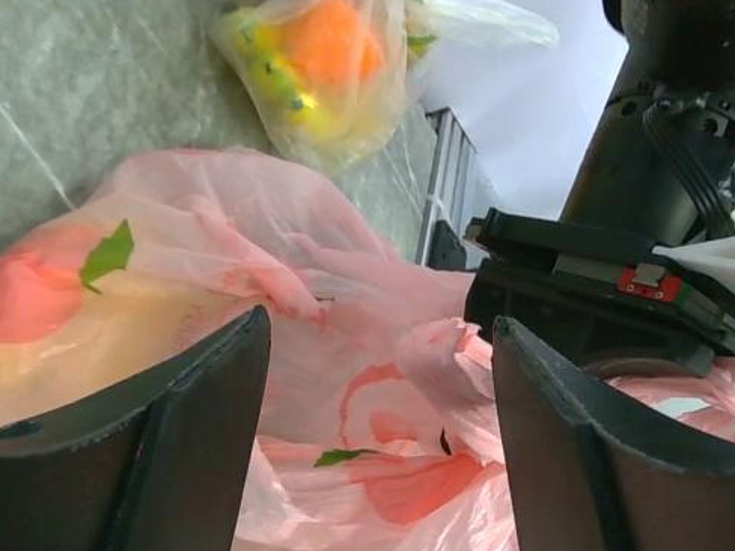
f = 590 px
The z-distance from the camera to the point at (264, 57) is 0.38 m.
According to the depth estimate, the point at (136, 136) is 0.36 m from the camera.
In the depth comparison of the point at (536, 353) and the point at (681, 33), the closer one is the point at (536, 353).
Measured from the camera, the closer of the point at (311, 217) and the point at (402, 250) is the point at (311, 217).
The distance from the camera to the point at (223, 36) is 0.39 m.
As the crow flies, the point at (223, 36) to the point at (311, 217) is 0.16 m.
